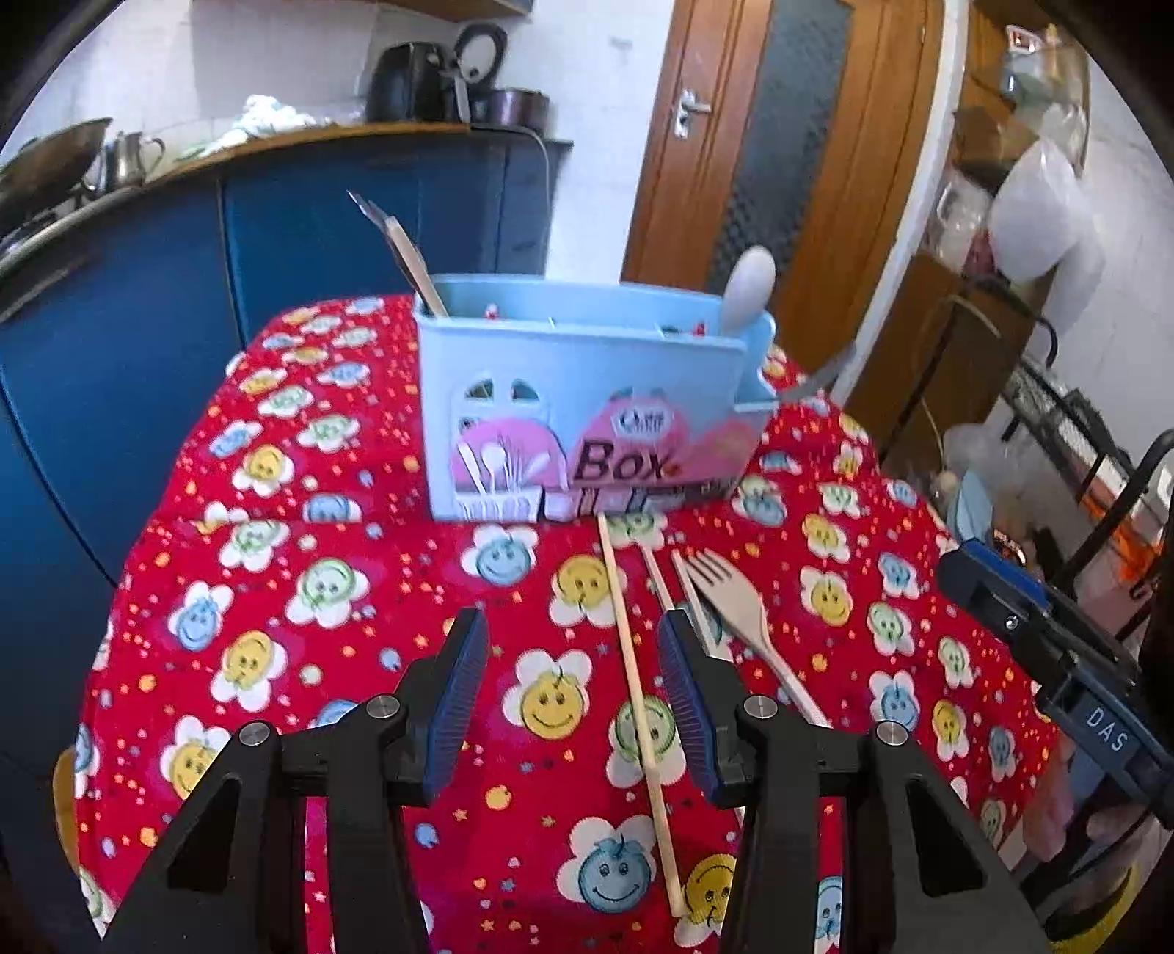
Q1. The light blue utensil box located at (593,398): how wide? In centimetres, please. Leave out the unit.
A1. 12.2

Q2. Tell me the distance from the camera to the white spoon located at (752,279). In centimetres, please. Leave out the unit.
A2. 22.3

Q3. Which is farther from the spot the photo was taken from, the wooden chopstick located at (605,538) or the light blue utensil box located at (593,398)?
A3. wooden chopstick

